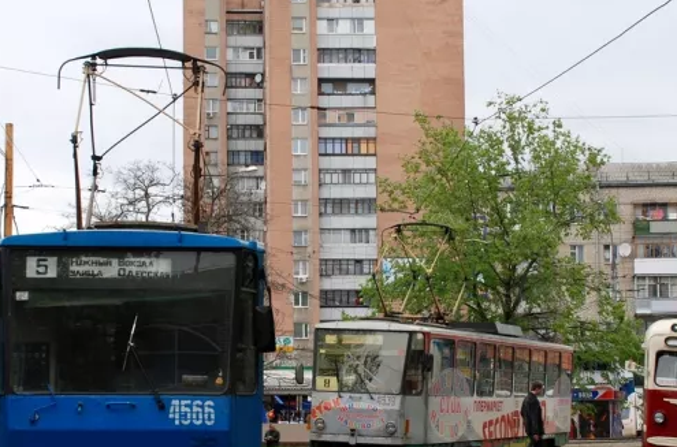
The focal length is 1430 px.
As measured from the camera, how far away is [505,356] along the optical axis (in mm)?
32623

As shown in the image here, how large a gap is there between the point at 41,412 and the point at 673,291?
66.8 metres

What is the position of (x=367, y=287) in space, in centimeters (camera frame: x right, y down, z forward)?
(96, 216, 4785)

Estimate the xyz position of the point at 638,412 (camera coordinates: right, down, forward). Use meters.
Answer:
(14.20, 8.95, 67.46)

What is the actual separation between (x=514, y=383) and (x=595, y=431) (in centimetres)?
3725

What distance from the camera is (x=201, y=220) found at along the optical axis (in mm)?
38249

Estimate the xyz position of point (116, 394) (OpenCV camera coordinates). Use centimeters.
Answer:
(-174, 134, 1114)

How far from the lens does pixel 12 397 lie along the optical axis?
11088 mm

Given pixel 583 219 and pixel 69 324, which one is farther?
pixel 583 219

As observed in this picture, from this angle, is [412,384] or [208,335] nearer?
[208,335]

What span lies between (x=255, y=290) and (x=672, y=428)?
16.3 metres

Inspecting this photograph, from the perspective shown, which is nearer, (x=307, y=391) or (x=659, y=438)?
(x=659, y=438)

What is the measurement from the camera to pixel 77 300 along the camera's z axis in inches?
445

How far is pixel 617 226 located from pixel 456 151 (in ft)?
86.8

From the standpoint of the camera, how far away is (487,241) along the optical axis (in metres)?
48.7

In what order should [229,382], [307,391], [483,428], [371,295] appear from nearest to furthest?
[229,382]
[483,428]
[371,295]
[307,391]

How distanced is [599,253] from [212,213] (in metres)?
36.4

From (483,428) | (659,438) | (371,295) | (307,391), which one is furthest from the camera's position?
(307,391)

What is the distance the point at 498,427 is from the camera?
32.5 metres

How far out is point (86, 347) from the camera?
11219 mm

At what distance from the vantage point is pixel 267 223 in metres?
77.2

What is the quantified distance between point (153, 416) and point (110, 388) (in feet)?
1.38

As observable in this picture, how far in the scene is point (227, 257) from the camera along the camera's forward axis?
1149 cm
